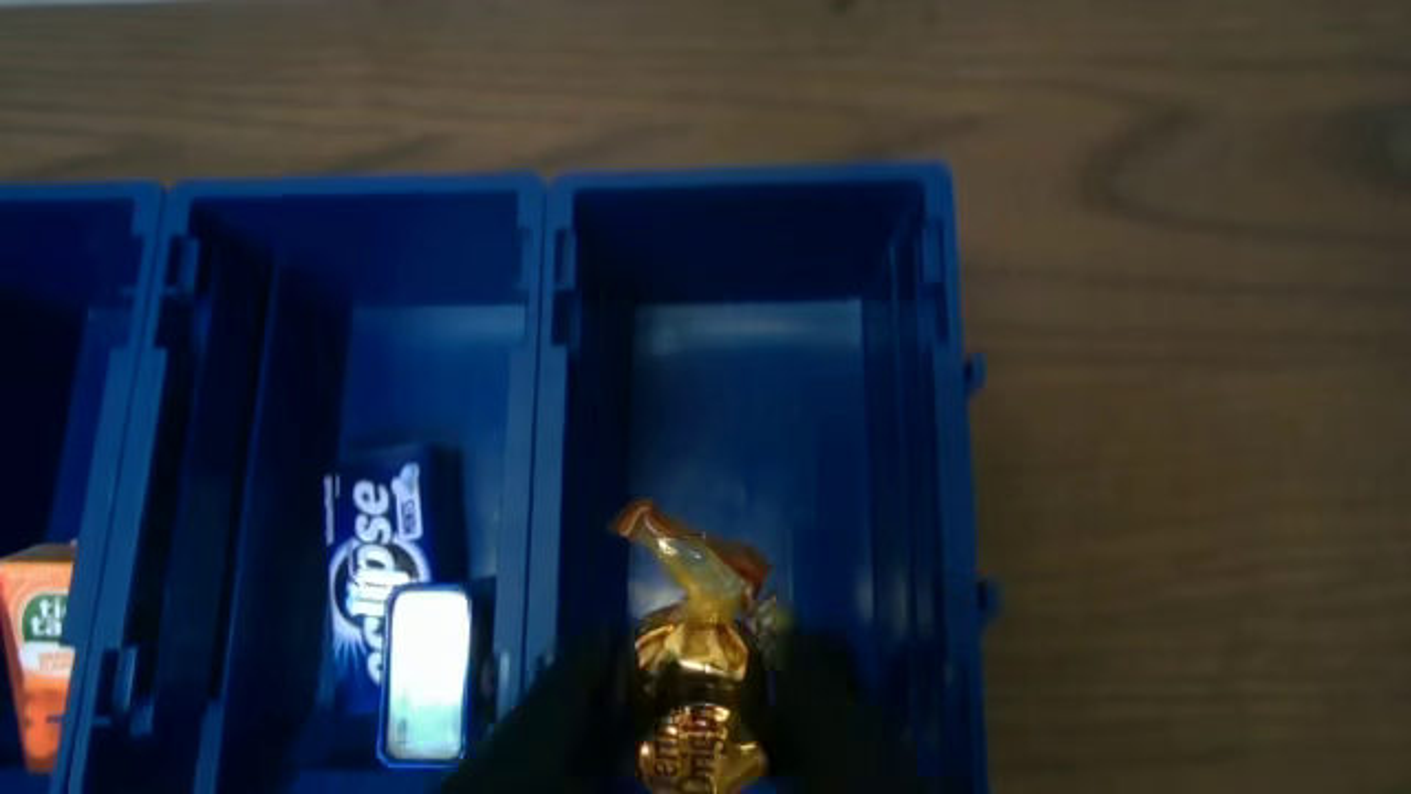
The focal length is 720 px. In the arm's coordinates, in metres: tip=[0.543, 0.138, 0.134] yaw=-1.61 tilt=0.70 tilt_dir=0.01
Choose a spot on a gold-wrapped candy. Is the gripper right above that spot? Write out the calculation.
Gold-wrapped candy: pixel (695, 660)
Spot straight below the gripper: (703, 625)
Error right in the picture ≈ -0.001 m
Error up in the picture ≈ -0.003 m
Picture right, in the arm's axes = (cos(yaw), sin(yaw)) = (cos(-1.61), sin(-1.61)) = (-0.039, -0.999)
Picture up, in the arm's axes = (-sin(yaw), cos(yaw)) = (0.999, -0.039)
Move = error right × picture right + error up × picture up = -0.001 × (-0.039, -0.999) + (-0.003) × (0.999, -0.039) = (-0.003, 0.001) m
Target = tip + move = (0.543, 0.138) + (-0.003, 0.001) = (0.540, 0.139) m
Length of the move = √((-0.003)² + 0.001²) = 0.003 m
Lined up (within 0.02 m)? 0.003 < 0.02, so yes
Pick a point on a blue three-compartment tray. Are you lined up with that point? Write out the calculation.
Blue three-compartment tray: pixel (949, 331)
Spot straight below the gripper: (703, 625)
Error right in the picture ≈ 0.054 m
Error up in the picture ≈ 0.062 m
Picture right, in the arm's axes = (cos(yaw), sin(yaw)) = (cos(-1.61), sin(-1.61)) = (-0.039, -0.999)
Picture up, in the arm's axes = (-sin(yaw), cos(yaw)) = (0.999, -0.039)
Move = error right × picture right + error up × picture up = 0.054 × (-0.039, -0.999) + 0.062 × (0.999, -0.039) = (0.060, -0.056) m
Target = tip + move = (0.543, 0.138) + (0.060, -0.056) = (0.603, 0.082) m
Length of the move = √(0.060² + (-0.056)²) = 0.082 m
Lined up (within 0.02 m)? 0.082 ≥ 0.02, so no
